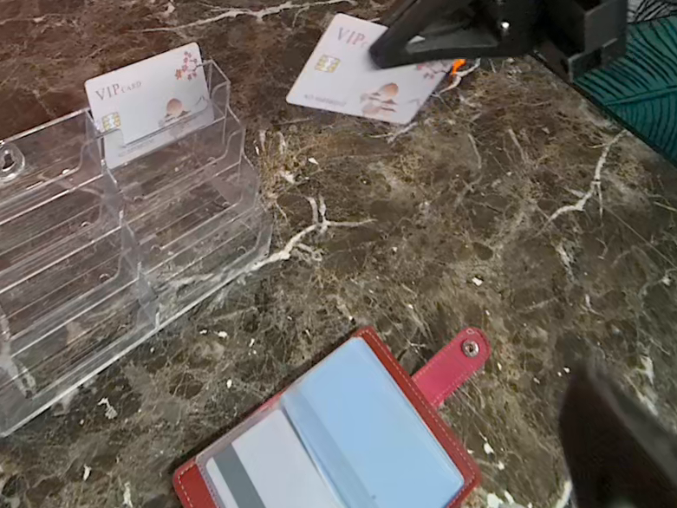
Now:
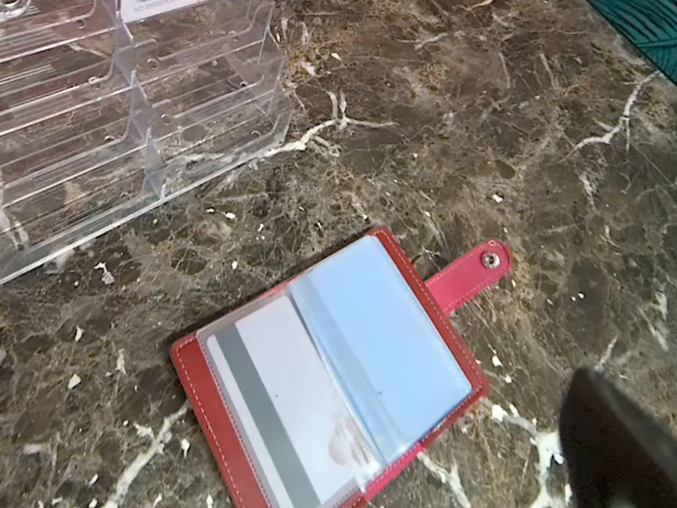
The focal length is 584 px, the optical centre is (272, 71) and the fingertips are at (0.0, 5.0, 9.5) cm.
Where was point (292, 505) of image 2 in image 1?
out of view
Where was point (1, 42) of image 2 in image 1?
[0, 206]
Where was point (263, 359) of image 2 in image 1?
[261, 475]
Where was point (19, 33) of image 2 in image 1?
[17, 195]
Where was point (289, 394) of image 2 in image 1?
out of view
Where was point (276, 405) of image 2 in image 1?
out of view
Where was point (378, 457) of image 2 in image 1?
out of view
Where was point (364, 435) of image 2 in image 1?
out of view
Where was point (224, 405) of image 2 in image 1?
out of view
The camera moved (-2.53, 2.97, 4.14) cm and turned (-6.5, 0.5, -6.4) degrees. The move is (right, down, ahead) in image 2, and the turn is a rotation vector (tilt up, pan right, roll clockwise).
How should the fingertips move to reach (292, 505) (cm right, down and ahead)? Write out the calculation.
In image 1: out of view, so can't triangulate
Depth by eye ≈ 26.9 cm
Right of the camera ≈ 1.0 cm
Down from the camera ≈ 18.8 cm
Offset = (right, down, depth) − fingertips = (1.0, 18.8, 26.9) − (0.0, 5.0, 9.5) = (1.0, 13.8, 17.4) cm
Would closing now pinch that exact spot? no
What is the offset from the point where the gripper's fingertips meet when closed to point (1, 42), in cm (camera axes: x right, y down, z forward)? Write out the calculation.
In image 1: (0, 206)
Lens distortion: small, but non-square pixels can throw off triangulation
Depth by eye ≈ 29.3 cm
Right of the camera = (x − centre x) × depth / focal length = (1 − 272) × 29.3 / 584 = -13.6 cm
Down from the camera = (y − centre y) × depth / focal length = (42 − 71) × 29.3 / 584 = -1.5 cm
Offset = (right, down, depth) − fingertips = (-13.6, -1.5, 29.3) − (0.0, 5.0, 9.5) = (-13.6, -6.5, 19.8) cm
Would closing now pinch that exact spot? no
